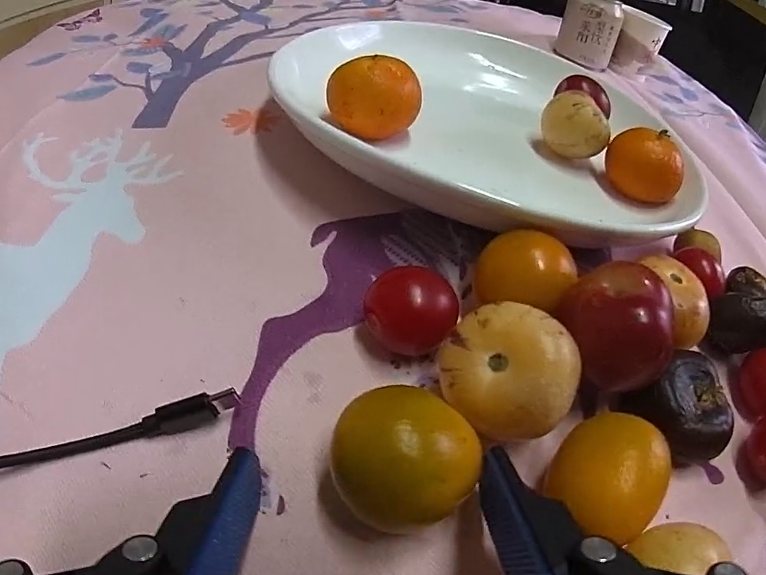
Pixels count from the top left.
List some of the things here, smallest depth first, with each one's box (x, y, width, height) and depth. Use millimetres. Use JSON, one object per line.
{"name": "orange fruit", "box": [331, 385, 151, 148], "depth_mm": 103}
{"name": "orange fruit", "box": [543, 411, 129, 135], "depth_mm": 106}
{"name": "pale yellow round fruit", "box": [437, 301, 144, 140], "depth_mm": 123}
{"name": "dark brown wrinkled fruit", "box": [617, 351, 118, 114], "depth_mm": 133}
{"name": "red cherry tomato", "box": [364, 266, 96, 90], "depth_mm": 144}
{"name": "orange fruit", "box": [474, 230, 104, 84], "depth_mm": 149}
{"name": "red cherry tomato", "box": [672, 247, 53, 55], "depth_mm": 179}
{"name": "orange fruit", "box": [326, 55, 96, 85], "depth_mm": 198}
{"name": "orange fruit", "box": [605, 127, 80, 77], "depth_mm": 203}
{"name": "pale yellow round fruit", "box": [540, 91, 71, 68], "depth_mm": 215}
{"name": "white oval plate", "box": [269, 21, 438, 225], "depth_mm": 229}
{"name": "white paper cup", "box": [610, 4, 62, 70], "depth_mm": 384}

